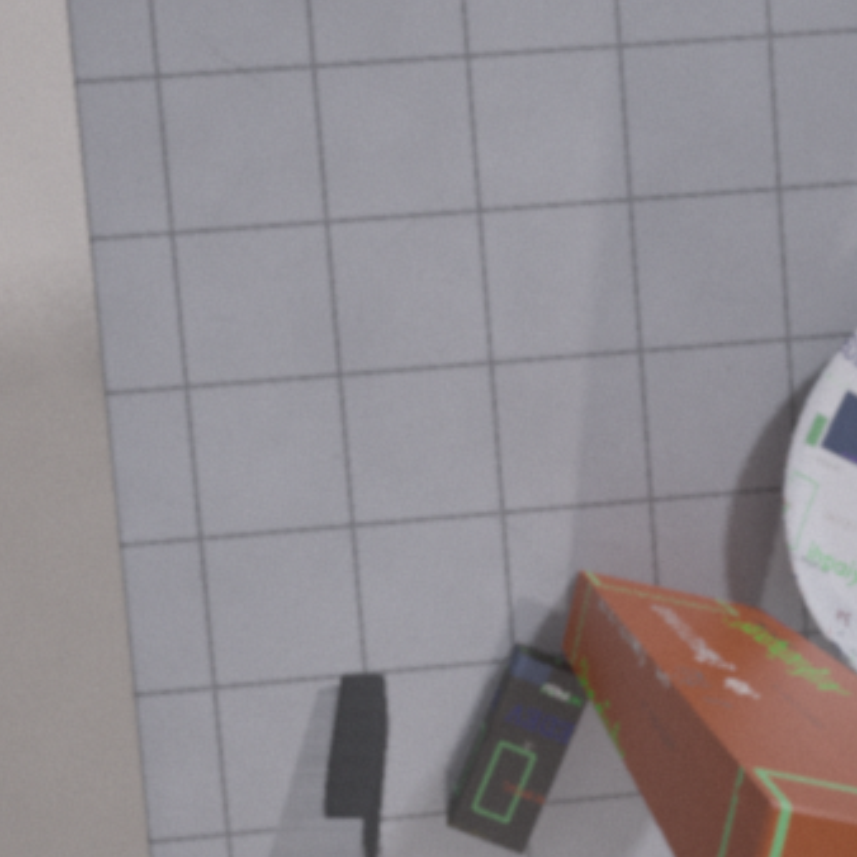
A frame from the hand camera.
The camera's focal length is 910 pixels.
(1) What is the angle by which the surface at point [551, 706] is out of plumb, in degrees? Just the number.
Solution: 90
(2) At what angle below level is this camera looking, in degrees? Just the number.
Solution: 86
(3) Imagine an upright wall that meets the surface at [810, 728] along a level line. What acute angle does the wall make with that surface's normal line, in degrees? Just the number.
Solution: 90
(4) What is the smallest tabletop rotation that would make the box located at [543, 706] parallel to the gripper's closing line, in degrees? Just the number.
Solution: 67
